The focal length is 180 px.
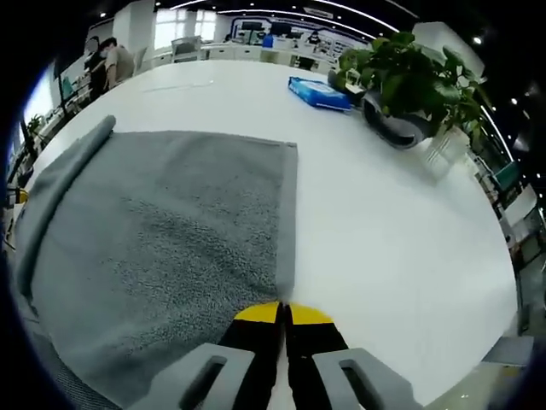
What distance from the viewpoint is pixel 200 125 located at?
233 mm

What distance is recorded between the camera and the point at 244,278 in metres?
0.118

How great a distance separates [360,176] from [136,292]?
27.6cm

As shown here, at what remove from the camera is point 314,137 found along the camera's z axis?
25.8 centimetres

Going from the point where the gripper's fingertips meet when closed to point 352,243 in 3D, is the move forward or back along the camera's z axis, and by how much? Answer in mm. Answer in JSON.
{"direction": "forward", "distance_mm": 35}

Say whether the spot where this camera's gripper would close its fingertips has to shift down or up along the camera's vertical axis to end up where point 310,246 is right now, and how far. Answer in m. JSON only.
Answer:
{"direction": "up", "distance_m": 0.031}

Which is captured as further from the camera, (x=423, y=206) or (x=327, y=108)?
(x=327, y=108)

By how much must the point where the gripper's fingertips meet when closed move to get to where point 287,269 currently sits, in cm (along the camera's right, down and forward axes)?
(-0.6, -1.8, 0.1)

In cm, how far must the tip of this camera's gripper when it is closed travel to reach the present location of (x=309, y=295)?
1.2

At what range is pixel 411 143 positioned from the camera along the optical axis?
289 mm

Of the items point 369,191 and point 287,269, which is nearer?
point 287,269

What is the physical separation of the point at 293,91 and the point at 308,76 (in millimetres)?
360

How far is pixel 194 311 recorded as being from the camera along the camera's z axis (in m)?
0.098

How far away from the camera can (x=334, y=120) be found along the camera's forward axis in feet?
1.054

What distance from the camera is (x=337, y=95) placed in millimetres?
341

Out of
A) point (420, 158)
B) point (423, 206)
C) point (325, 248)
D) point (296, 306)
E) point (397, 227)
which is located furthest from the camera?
point (420, 158)

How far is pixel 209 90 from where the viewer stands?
0.336 metres

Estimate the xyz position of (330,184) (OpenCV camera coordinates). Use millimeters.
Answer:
(58, -39, 203)

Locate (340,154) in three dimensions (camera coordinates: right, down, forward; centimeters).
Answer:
(9.0, -9.6, 24.8)

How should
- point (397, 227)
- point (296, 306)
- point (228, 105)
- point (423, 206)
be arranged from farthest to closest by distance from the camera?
1. point (228, 105)
2. point (423, 206)
3. point (397, 227)
4. point (296, 306)

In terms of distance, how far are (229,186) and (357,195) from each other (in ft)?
0.482

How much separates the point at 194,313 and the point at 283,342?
0.062 m

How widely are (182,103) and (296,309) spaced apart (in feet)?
1.327

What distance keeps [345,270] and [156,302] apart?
15.3cm

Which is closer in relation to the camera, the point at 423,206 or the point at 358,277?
the point at 358,277

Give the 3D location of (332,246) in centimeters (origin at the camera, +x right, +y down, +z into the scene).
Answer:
(4.7, 2.6, 15.7)

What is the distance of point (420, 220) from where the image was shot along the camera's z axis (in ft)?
0.676
